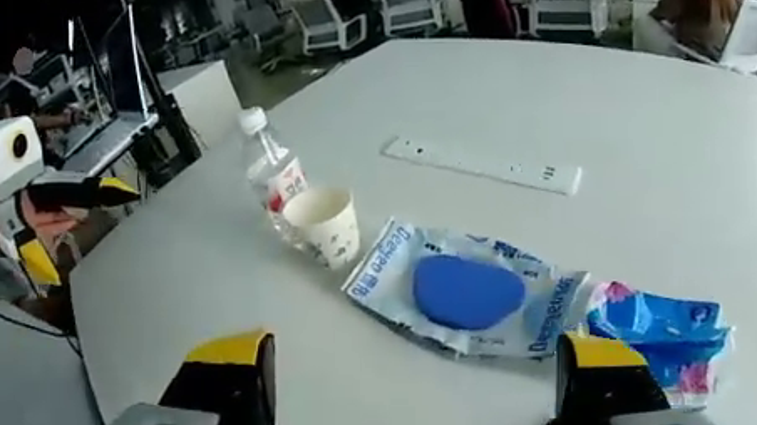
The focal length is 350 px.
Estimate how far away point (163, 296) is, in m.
0.384
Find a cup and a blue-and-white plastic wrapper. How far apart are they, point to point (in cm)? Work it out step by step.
Cup: at (312, 211), depth: about 37.2 cm
Blue-and-white plastic wrapper: at (379, 283), depth: about 34.5 cm
Difference in the image plane: about 10.2 cm
Depth difference = 37.2 - 34.5 = 2.7 cm
Straight-line distance = sqrt(difference in the image plane^2 + depth difference^2) = sqrt(10.2^2 + 2.7^2) = 10.6 cm
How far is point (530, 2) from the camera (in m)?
2.154
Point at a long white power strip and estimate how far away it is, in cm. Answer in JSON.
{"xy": [553, 178], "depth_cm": 42.9}
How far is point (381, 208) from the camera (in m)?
0.453
